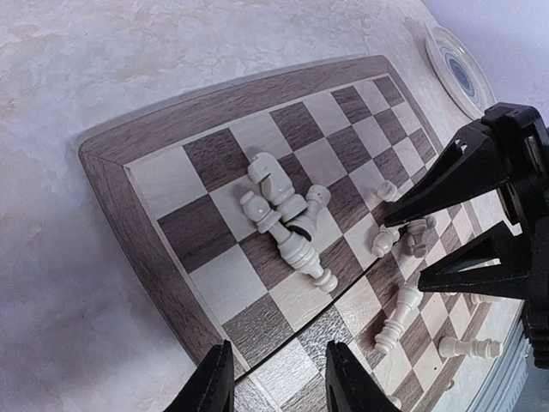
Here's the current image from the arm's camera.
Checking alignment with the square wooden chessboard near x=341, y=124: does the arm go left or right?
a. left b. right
b

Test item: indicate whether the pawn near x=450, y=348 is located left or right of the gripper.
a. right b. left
a

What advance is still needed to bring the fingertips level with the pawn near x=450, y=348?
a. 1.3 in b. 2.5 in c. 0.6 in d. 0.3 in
b

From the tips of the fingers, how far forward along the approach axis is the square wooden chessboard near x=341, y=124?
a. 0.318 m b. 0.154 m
b

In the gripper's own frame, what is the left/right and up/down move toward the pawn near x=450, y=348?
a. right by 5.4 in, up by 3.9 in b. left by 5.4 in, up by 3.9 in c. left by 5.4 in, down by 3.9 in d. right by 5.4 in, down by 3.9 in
d

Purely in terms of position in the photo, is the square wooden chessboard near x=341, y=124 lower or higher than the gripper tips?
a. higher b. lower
a

